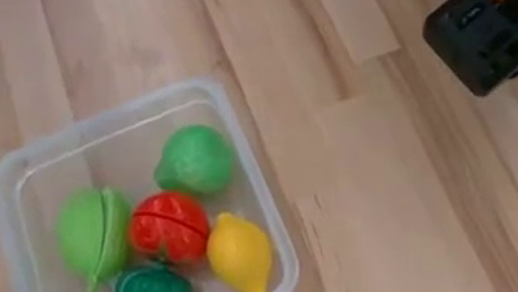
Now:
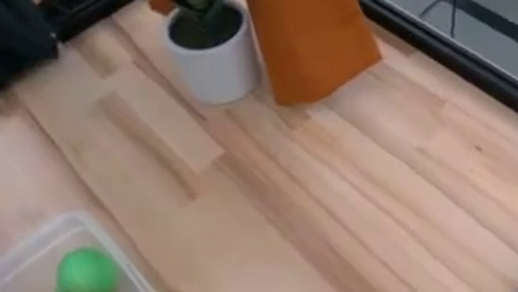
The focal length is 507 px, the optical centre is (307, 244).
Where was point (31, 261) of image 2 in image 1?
[138, 125]
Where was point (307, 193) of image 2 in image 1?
[491, 140]
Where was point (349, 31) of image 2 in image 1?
out of view
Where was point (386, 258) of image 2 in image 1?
out of view
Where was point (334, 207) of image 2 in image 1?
out of view
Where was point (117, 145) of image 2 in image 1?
out of view
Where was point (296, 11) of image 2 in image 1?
out of view
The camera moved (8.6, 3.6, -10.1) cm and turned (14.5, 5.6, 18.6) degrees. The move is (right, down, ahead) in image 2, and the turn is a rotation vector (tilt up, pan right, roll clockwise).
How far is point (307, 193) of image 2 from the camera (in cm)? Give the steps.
In image 1: (491, 140)
Lens distortion: small
Corrected for the turn = (491, 140) rotated by (-14.5, -5.6, -18.6) degrees = (413, 226)
Shift in x = 413 - 307 = 106 px
Pixels from centre = 413 - 307 = 106 px
Depth = (focal length * move right - pixels from centre * move ahead) / shift = (507 * 8.6 - 106 * (-10.1)) / 106 = (4360.2 - (-1070.6)) / 106 = 5430.8 / 106 = 51.2 cm
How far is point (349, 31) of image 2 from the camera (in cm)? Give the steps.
In image 1: out of view, so can't triangulate
Depth ≈ 51.9 cm
